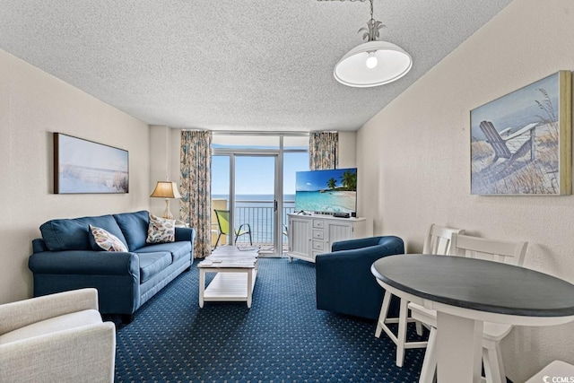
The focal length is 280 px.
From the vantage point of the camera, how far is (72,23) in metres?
1.99

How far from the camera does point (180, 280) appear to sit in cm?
390

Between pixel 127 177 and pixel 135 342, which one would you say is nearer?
pixel 135 342

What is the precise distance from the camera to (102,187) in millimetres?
3740

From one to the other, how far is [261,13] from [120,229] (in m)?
3.16

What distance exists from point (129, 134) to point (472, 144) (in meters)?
4.58

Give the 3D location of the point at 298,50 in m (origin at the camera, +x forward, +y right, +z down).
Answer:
(2.34, 0.09, -1.19)

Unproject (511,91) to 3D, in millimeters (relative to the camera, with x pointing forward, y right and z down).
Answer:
(1735, 1410, -625)

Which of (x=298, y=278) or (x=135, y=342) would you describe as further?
(x=298, y=278)

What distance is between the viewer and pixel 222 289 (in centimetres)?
325

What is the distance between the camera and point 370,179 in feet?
14.9

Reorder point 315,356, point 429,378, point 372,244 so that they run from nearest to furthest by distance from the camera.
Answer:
point 429,378, point 315,356, point 372,244

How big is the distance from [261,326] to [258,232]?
346cm

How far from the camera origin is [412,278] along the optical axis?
1.18 m

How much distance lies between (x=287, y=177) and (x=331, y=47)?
3.28 metres

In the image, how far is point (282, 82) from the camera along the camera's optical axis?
3.01m

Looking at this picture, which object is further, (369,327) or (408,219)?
(408,219)

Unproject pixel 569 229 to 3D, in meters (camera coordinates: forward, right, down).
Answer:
(1.43, 1.46, 0.19)

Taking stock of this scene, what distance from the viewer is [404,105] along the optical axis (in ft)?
10.8

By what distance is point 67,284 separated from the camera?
2537mm

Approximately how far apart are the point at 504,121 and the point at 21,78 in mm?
3996

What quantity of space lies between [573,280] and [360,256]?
1.40 m

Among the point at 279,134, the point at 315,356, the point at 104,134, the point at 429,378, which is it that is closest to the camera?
the point at 429,378
